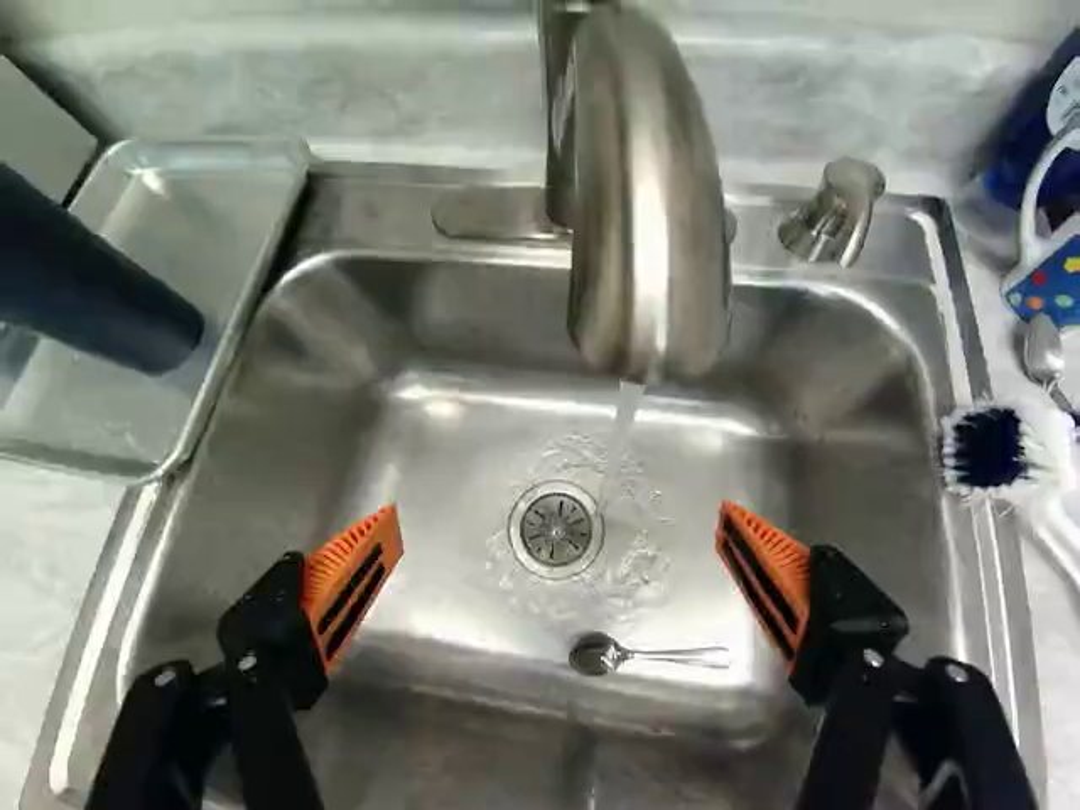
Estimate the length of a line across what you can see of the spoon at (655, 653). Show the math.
Actual size ≈ 16.0 cm
Edge pixels: (569, 653), (726, 653)
Apparent size = 726 - 569 = 157 px
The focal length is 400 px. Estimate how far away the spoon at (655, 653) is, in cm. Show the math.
Distance from the camera = focal length × actual size / apparent size = 400 × 16.0 / 157 = 40.8 cm
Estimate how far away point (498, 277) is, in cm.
36.2
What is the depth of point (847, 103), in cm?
30.4
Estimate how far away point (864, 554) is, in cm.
31.8
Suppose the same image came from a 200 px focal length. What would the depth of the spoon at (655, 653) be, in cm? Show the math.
Distance from the camera = focal length × actual size / apparent size = 200 × 16.0 / 157 = 20.4 cm
